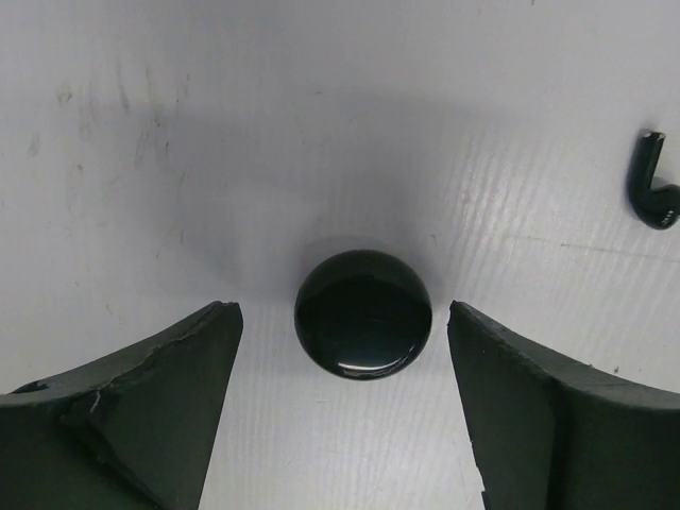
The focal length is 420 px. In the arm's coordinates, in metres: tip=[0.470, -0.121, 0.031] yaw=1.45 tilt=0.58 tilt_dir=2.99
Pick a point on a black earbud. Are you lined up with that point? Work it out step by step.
Black earbud: pixel (657, 206)
Going straight down, the gripper lands at: (340, 309)
Offset right in the picture ≈ 0.105 m
Offset up in the picture ≈ 0.037 m
Picture right, in the arm's axes = (cos(yaw), sin(yaw)) = (cos(1.45), sin(1.45)) = (0.121, 0.993)
Picture up, in the arm's axes = (-sin(yaw), cos(yaw)) = (-0.993, 0.121)
Move = offset right × picture right + offset up × picture up = 0.105 × (0.121, 0.993) + 0.037 × (-0.993, 0.121) = (-0.024, 0.109) m
New position = tip + move = (0.470, -0.121) + (-0.024, 0.109) = (0.446, -0.012) m
Distance to move = √((-0.024)² + 0.109²) = 0.112 m
Lined up (within 0.02 m)? 0.112 ≥ 0.02, so no
